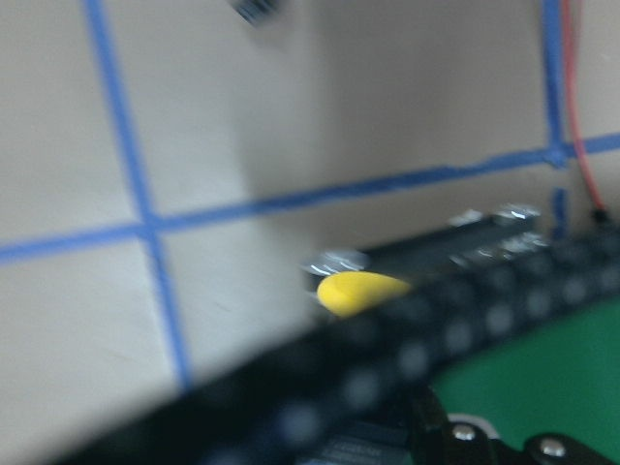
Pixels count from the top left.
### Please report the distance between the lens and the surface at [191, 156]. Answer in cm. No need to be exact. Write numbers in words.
Twenty-five centimetres

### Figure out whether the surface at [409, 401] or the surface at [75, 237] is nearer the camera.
The surface at [409, 401]

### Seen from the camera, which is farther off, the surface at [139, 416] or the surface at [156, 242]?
The surface at [156, 242]

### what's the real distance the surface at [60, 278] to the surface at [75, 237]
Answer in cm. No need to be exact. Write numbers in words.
Three centimetres

